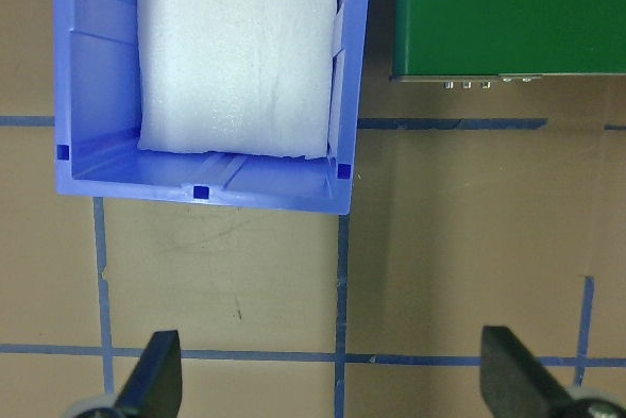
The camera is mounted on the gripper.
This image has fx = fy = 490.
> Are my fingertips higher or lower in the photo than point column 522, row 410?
The fingertips are higher in the photo.
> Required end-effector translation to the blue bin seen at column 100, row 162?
Using the gripper's own axes, the move from the fingertips to the blue bin seen at column 100, row 162 is 6.1 inches to the left, 1.4 inches up and 8.4 inches forward.
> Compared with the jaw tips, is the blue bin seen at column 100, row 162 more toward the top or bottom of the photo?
The blue bin seen at column 100, row 162 is nearer the top of the photo than the jaw tips.
